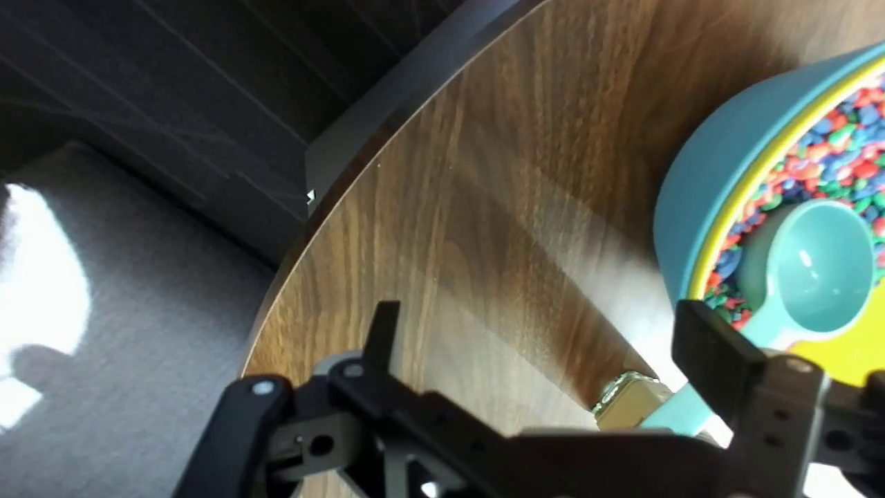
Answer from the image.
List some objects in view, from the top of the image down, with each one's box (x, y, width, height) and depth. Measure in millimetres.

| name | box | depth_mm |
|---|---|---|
| blue bowl | [653, 43, 232, 262] | 199 |
| yellow bowl | [687, 58, 198, 327] | 271 |
| colorful pebble | [704, 77, 181, 253] | 205 |
| teal measuring scoop | [641, 199, 234, 237] | 235 |

